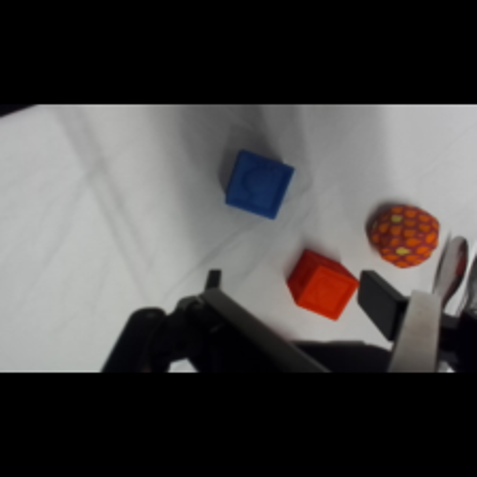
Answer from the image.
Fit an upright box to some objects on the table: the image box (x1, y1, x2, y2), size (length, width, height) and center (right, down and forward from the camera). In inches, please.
1. orange patterned ball: [371, 207, 439, 268], [2.7, 2.2, 2.1], [7.4, -0.2, 12.0] in
2. red cube: [287, 249, 358, 322], [2.5, 2.5, 1.9], [3.9, 2.1, 12.5] in

